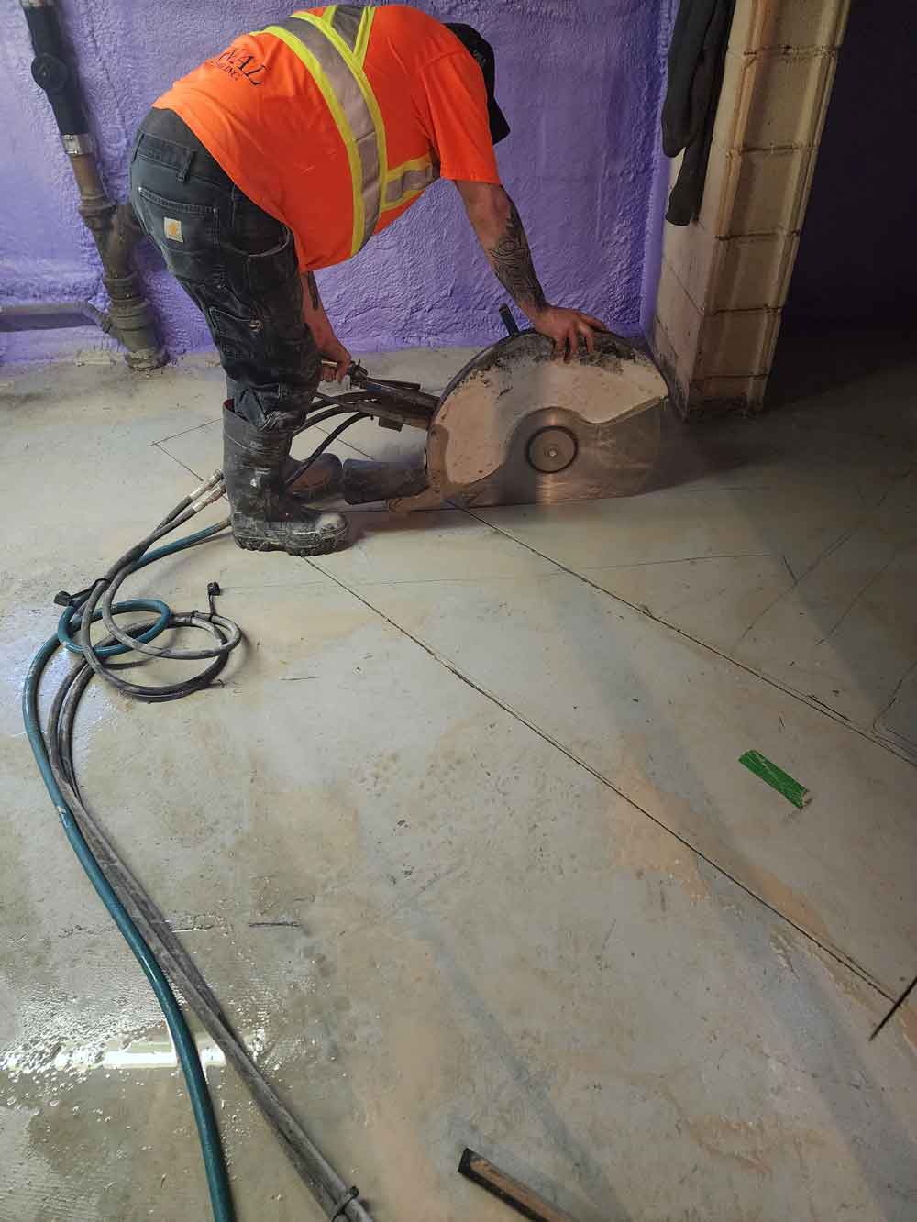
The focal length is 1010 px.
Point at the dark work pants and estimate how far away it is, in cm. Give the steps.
Position in the image: (229, 271)
Opposite edges: (150, 113), (303, 421)
Apparent size = √((303 - 150)² + (421 - 113)²) = 344 px
Actual size ≈ 76.1 cm
Distance from the camera = focal length × actual size / apparent size = 1010 × 76.1 / 344 = 223.4 cm
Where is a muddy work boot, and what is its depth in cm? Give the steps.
Position in the image: (270, 495)
Opposite edges: (223, 410), (311, 555)
Apparent size = √((311 - 223)² + (555 - 410)²) = 170 px
Actual size ≈ 44.6 cm
Distance from the camera = focal length × actual size / apparent size = 1010 × 44.6 / 170 = 265.0 cm
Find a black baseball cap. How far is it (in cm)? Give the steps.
Position in the image: (488, 71)
Opposite edges: (460, 21), (505, 138)
Apparent size = √((505 - 460)² + (138 - 21)²) = 125 px
Actual size ≈ 28.2 cm
Distance from the camera = focal length × actual size / apparent size = 1010 × 28.2 / 125 = 227.9 cm
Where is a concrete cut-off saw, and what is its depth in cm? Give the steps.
Position in the image: (515, 426)
Opposite edges: (347, 466), (667, 407)
Apparent size = √((667 - 347)² + (466 - 407)²) = 325 px
Actual size ≈ 85.7 cm
Distance from the camera = focal length × actual size / apparent size = 1010 × 85.7 / 325 = 266.3 cm
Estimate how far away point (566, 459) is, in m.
2.751
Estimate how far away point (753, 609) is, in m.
2.430
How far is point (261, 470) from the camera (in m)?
2.612
